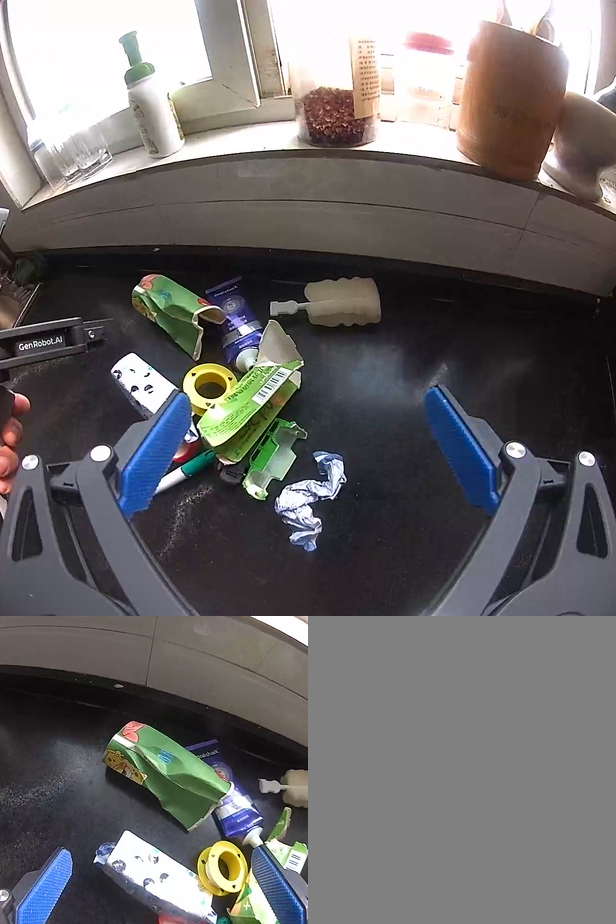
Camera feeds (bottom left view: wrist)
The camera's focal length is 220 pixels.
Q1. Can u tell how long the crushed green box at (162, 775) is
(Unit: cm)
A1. 12.4 cm

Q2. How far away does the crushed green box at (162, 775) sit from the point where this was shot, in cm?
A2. 21.7 cm

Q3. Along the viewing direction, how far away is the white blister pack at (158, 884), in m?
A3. 0.183 m

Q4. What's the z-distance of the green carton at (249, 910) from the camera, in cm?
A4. 17.0 cm

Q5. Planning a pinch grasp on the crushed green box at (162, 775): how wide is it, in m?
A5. 0.056 m

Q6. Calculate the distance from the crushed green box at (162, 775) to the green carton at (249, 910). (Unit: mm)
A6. 155 mm

